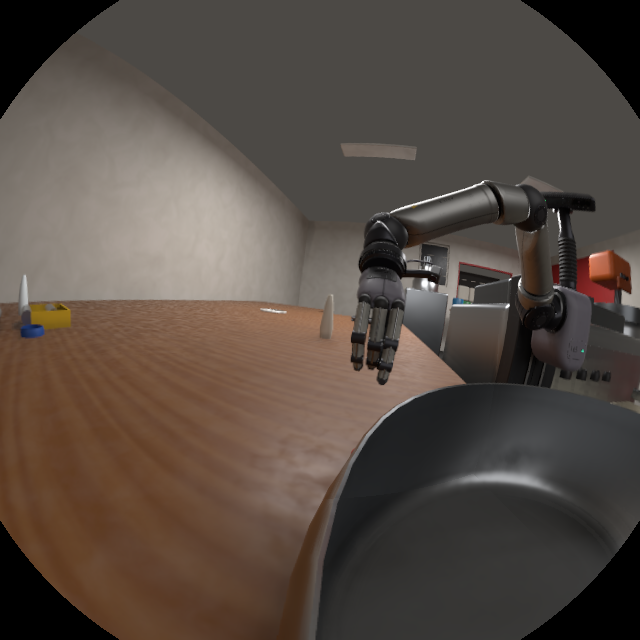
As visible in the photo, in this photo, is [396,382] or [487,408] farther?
[396,382]

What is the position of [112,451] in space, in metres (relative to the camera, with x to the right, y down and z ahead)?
(-0.252, 0.160, 0.160)

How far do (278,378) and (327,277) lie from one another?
663.8 cm

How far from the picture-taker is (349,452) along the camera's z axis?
278 millimetres

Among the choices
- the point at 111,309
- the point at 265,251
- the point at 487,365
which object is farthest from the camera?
the point at 265,251

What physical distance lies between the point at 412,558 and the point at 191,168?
12.220 feet

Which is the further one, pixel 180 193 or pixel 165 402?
pixel 180 193

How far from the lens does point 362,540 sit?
0.416 ft

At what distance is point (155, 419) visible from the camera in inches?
10.18

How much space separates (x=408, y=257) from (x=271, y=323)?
5.958 metres

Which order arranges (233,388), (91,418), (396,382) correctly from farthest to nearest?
(396,382), (233,388), (91,418)

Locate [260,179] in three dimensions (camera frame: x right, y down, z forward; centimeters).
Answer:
(-123.4, -291.3, 398.8)

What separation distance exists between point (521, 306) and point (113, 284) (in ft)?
9.972

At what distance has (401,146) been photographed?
2.594 metres

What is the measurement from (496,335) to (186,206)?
11.667 feet

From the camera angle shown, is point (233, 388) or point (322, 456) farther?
point (233, 388)

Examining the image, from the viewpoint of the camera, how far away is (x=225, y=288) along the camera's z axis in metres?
3.727

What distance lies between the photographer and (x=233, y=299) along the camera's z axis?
13.141 feet

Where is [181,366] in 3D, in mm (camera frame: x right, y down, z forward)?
(-347, 117, 490)

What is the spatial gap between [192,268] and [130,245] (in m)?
1.099

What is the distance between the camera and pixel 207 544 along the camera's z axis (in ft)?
0.342

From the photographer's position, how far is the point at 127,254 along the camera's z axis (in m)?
1.819

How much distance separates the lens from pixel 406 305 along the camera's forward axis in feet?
15.379
